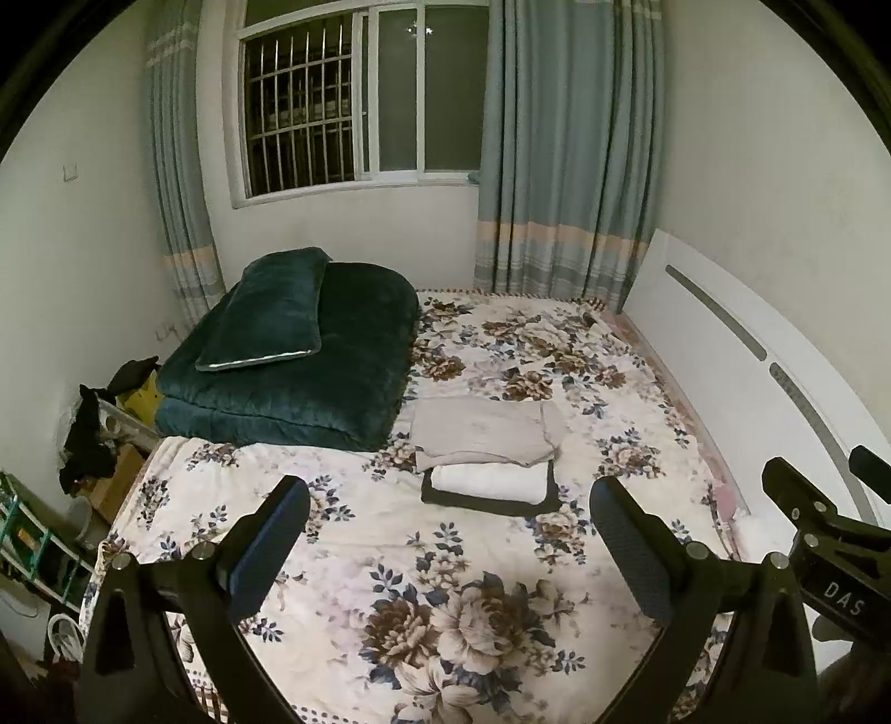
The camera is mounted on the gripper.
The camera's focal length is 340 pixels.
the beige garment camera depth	70 cm.
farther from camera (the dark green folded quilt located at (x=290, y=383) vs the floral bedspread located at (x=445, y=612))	The dark green folded quilt.
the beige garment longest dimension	33 cm.
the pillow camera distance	91 cm.
